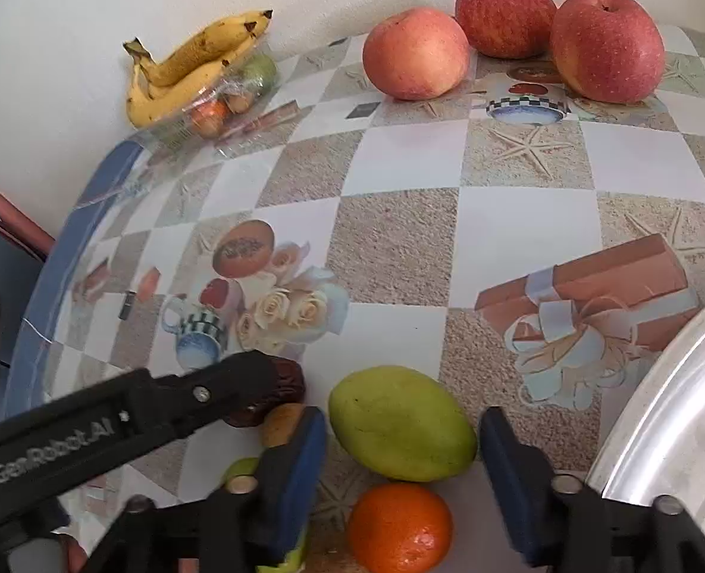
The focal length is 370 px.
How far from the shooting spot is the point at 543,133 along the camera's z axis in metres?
0.168

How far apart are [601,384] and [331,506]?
4.74 inches

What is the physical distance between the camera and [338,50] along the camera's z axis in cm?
32.9

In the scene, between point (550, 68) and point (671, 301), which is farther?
point (550, 68)

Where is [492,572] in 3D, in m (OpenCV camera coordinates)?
(0.048, 0.103, 0.095)

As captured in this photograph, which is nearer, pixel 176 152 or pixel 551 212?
pixel 551 212

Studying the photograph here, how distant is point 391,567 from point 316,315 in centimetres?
11.8

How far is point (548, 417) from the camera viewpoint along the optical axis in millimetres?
115

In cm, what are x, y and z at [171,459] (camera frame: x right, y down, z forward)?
(-11.1, 9.7, 17.9)

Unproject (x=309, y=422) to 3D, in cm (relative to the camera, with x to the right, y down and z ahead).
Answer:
(-1.3, 4.0, 10.3)

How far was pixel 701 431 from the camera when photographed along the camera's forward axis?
0.261ft

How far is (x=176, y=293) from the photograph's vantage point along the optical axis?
23.7 centimetres

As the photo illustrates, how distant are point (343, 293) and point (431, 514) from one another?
108mm

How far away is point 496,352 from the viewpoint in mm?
134

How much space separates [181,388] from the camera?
0.350ft

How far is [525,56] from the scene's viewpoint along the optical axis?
211 millimetres

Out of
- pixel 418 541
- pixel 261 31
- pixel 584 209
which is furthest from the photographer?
pixel 261 31

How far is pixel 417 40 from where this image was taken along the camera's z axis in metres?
0.185

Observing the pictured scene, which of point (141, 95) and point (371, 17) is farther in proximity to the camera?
point (141, 95)

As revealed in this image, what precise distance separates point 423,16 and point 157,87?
0.334 meters

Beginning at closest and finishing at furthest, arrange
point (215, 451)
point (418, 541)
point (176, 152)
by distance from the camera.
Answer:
point (418, 541), point (215, 451), point (176, 152)

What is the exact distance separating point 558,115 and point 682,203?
89mm

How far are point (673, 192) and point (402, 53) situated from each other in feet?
0.562
